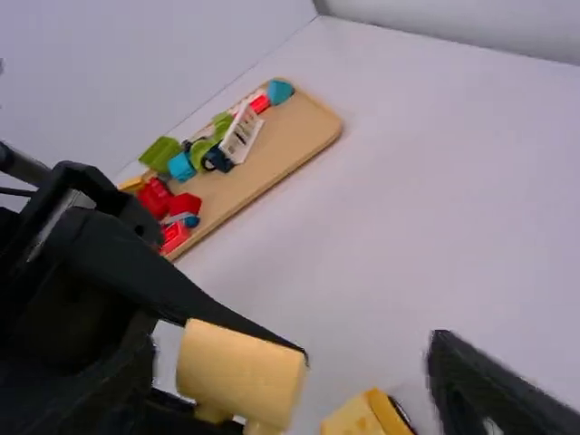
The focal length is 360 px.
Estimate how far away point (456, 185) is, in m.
0.33
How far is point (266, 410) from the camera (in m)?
0.09
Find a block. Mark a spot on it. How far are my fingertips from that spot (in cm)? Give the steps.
Where the fingertips would meet: pixel (293, 352), depth ~ 9.5 cm
Block: pixel (281, 90), depth ~ 57.8 cm
Forward = object depth - fingertip depth = 57.8 - 9.5 = 48.3 cm
Right of the fingertips ~ -1.7 cm
Down from the fingertips ~ -24.9 cm
Distance = sqrt(forward**2 + right**2 + down**2) = sqrt(48.3**2 + (-1.7)**2 + (-24.9)**2) = 54.4 cm
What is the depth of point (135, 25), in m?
0.63
